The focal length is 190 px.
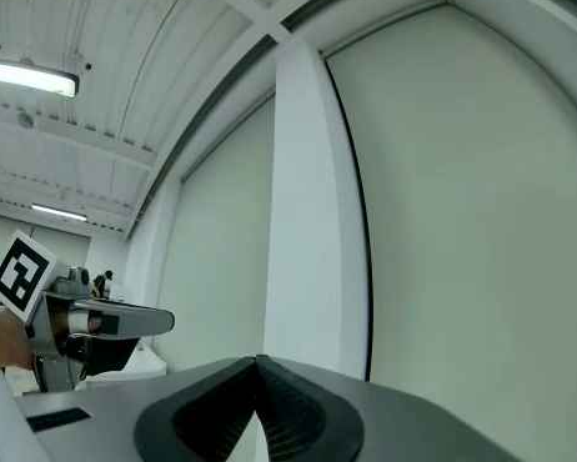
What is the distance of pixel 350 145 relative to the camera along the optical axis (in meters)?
0.644

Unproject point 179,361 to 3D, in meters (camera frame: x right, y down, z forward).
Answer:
(-0.693, 0.835, 0.904)

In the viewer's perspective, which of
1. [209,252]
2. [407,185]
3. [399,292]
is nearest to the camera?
[399,292]

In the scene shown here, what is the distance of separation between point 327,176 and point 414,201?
0.235 m

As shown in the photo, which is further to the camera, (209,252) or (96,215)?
(96,215)

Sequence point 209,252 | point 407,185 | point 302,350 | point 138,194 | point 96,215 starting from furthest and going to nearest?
point 96,215
point 138,194
point 209,252
point 407,185
point 302,350

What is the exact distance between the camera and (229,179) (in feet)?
3.741

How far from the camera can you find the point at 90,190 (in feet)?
7.200

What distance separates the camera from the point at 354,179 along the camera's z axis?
1.851 ft

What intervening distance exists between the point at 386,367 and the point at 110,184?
3.627m

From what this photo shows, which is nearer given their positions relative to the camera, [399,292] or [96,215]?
[399,292]

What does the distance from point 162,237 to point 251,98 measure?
1452mm

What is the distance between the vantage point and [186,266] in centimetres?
119.1

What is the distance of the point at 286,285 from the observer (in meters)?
0.432

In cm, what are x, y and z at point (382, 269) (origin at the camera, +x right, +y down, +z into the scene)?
(24.4, 9.1, 46.3)

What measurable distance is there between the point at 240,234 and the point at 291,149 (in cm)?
46.5

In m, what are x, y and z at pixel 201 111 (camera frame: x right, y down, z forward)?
(-0.680, -1.026, 1.381)

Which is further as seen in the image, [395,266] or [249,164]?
[249,164]

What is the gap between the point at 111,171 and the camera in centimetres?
195.2

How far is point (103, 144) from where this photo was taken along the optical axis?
4.740 ft

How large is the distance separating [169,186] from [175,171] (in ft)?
0.583

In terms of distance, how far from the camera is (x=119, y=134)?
1521 millimetres

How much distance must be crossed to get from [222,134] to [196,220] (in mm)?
730
